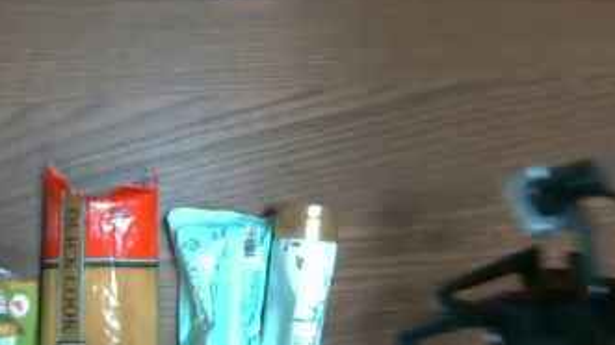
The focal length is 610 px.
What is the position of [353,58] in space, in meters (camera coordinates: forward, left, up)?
(0.545, -0.040, 0.103)

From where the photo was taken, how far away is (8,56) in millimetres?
427

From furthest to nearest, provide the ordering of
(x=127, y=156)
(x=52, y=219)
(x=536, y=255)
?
(x=127, y=156) > (x=536, y=255) > (x=52, y=219)

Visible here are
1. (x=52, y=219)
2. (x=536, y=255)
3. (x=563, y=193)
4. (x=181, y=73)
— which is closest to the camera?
(x=563, y=193)

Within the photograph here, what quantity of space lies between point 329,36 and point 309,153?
11.1cm

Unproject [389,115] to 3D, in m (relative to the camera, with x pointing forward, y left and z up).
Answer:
(0.548, -0.071, 0.051)

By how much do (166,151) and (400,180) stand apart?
0.206m

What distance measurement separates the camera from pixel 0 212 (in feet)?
1.336

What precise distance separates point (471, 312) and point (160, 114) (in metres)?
0.267

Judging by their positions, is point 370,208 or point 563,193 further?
point 370,208

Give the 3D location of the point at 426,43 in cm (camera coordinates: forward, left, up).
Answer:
(57.9, -11.0, 12.2)

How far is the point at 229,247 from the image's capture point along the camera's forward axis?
44.1cm

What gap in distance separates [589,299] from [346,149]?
23.3 centimetres

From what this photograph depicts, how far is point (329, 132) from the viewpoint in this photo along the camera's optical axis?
522 millimetres

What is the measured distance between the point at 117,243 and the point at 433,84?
12.89 inches

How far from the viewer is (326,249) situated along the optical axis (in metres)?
0.450

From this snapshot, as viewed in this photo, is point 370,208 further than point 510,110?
No

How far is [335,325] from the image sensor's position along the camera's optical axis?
1.611 feet

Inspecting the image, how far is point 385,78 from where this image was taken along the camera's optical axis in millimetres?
554

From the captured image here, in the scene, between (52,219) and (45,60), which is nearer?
(52,219)

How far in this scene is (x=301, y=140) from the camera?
1.672 feet

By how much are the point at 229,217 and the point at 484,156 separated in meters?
0.257

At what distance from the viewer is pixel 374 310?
1.664 ft
